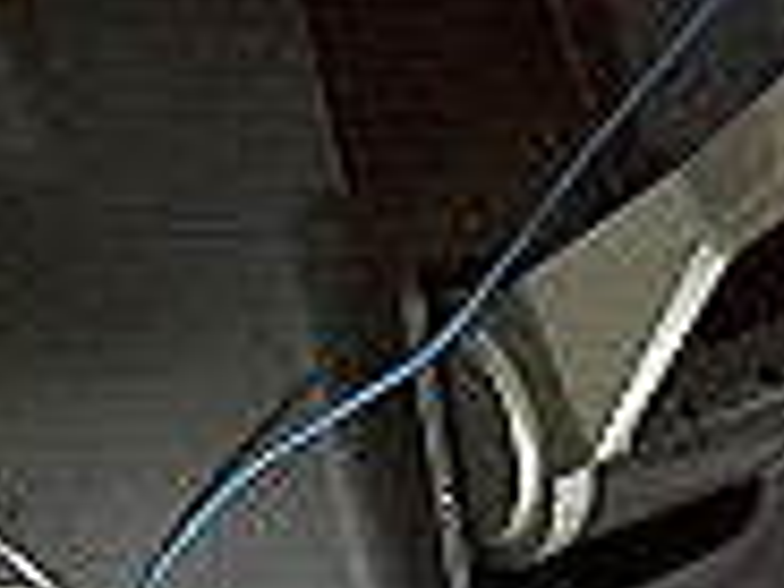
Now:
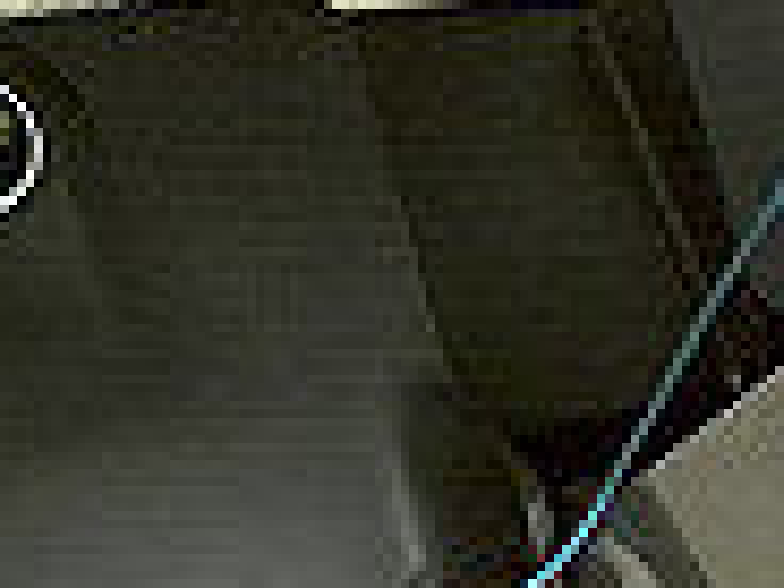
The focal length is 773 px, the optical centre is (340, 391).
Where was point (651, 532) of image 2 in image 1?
[517, 331]
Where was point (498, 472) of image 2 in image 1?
[380, 275]
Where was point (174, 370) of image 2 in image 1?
[88, 168]
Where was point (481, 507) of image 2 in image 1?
[370, 310]
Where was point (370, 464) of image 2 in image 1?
[270, 267]
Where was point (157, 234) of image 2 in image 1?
[74, 39]
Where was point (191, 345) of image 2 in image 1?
[105, 146]
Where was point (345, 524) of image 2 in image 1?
[245, 319]
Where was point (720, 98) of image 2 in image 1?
out of view
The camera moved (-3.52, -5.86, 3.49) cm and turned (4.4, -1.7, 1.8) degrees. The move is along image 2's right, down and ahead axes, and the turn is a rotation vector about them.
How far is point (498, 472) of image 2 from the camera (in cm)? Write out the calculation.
Same point in image 1: (380, 275)
Lens distortion: small
With the camera's turn undone = (380, 275) rotated by (-4.4, 1.7, -1.8) degrees = (400, 333)
Parallax in y = 333 − 472 = -139 px
Pixels from centre = 333 − 391 = -58 px
Depth = (focal length × move down − pixels from centre × move ahead) / parallax = (773 × (-5.86) − (-58) × 3.49) / (-139) = (-4529.78 − (-202.42)) / (-139) = -4327.36 / (-139) = 31.1 cm
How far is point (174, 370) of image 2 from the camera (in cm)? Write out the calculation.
Same point in image 1: (88, 168)
Lens distortion: small
With the camera's turn undone = (88, 168) rotated by (-4.4, 1.7, -1.8) degrees = (112, 240)
Parallax in y = 240 − 370 = -130 px
Pixels from centre = 240 − 391 = -151 px
Depth = (focal length × move down − pixels from centre × move ahead) / parallax = (773 × (-5.86) − (-151) × 3.49) / (-130) = (-4529.78 − (-526.99)) / (-130) = -4002.79 / (-130) = 30.8 cm
